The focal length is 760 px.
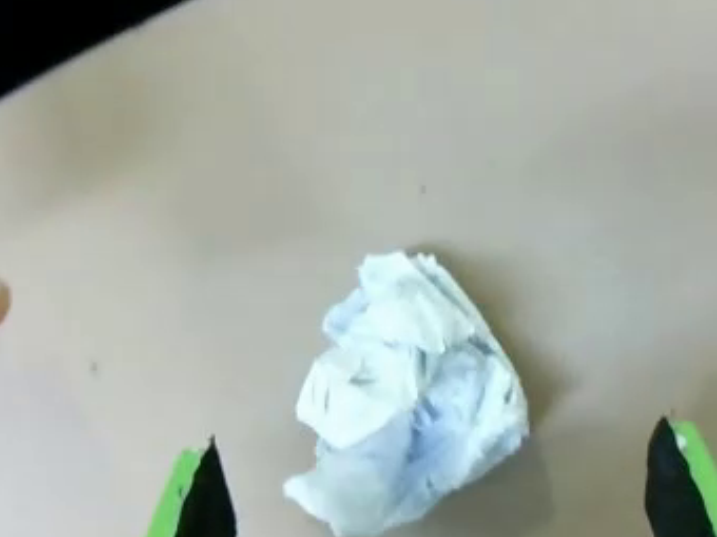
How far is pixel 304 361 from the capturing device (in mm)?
197

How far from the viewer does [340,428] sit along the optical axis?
0.160 metres

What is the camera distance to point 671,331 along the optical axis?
16.1 centimetres

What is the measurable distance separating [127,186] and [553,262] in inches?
4.94

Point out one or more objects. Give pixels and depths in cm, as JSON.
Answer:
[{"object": "paper ball", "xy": [408, 396], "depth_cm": 15.5}]

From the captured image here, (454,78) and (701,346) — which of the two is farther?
(454,78)

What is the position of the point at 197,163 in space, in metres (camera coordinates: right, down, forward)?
(-0.045, -0.029, 0.211)

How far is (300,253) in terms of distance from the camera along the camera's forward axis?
0.649 feet

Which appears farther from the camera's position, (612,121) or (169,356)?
(169,356)

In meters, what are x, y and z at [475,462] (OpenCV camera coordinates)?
(0.024, 0.041, 0.158)

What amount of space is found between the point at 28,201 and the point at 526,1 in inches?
6.63

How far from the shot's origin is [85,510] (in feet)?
0.759

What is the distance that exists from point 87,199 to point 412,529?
137 mm

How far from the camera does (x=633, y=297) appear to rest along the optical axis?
0.538 feet

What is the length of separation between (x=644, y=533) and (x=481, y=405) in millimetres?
52

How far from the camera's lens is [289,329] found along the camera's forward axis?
0.653 feet

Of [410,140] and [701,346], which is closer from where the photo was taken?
[701,346]

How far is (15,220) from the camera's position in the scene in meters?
0.243
